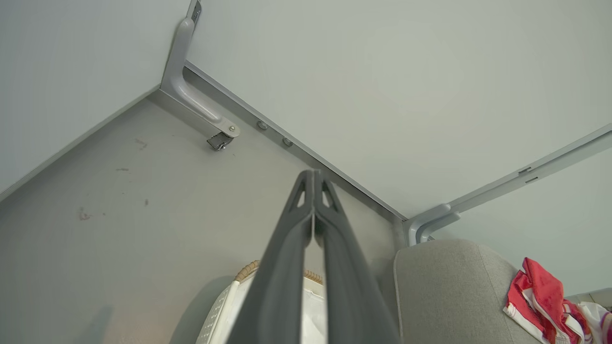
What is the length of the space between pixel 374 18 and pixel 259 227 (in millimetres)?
545

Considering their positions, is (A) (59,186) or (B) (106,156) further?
(B) (106,156)

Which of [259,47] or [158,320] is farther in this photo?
[259,47]

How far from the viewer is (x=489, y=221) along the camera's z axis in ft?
2.775

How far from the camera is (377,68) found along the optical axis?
558 millimetres

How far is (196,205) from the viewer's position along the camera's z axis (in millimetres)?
515

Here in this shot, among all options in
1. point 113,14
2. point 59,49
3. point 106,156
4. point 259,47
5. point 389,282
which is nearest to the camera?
point 59,49

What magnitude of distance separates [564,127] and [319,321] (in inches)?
30.59

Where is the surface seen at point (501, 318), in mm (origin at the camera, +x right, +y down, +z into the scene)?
(372, 298, 423)

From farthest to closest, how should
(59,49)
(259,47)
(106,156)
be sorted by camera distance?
1. (259,47)
2. (106,156)
3. (59,49)

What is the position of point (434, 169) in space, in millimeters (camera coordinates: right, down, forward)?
(403, 19, 732)

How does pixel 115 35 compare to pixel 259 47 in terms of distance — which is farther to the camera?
pixel 259 47

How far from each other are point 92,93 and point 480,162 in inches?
36.04

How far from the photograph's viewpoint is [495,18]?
452mm

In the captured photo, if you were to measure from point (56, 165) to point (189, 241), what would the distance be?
273mm

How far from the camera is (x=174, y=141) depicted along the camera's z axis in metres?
0.566

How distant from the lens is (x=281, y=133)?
731 mm

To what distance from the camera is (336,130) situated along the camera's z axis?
0.693 m

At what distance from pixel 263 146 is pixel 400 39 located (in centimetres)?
47.1

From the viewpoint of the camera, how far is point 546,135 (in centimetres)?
59.8

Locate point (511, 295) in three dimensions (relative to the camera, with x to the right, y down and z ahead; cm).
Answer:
(41.3, 26.9, 45.0)

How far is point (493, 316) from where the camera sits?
430 mm

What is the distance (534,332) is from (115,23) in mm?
849
